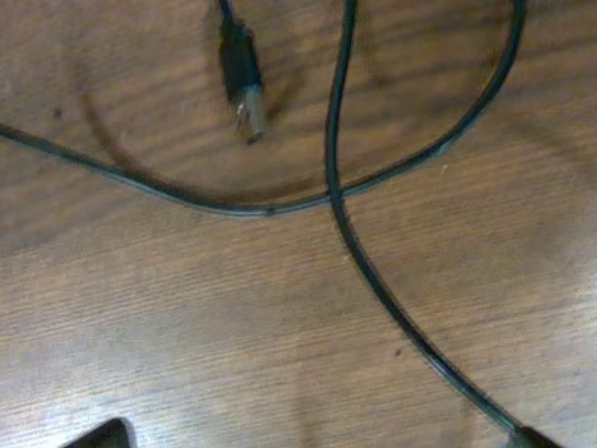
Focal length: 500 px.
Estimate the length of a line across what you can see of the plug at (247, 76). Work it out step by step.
Actual size ≈ 1.2 cm
Edges: (223, 80), (261, 74)
Size in the image = √((261 - 223)² + (80 - 74)²) = 38 px
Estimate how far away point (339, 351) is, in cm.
17.1
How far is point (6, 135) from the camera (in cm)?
15.9
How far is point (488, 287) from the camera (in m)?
0.163
